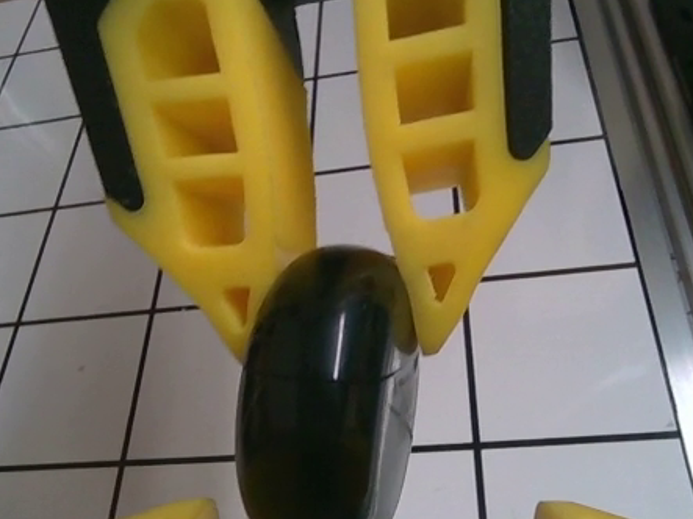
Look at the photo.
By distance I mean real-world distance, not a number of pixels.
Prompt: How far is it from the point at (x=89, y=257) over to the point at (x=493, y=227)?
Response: It comes to 0.407 m.

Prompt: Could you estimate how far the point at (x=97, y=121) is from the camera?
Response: Depth: 0.090 m.

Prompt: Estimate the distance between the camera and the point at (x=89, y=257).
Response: That's 0.443 m.

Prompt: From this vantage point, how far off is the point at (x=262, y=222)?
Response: Somewhere near 0.092 m.

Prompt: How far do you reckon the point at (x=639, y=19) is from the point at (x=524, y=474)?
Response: I'd say 0.348 m.

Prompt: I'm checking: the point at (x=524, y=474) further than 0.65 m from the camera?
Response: No

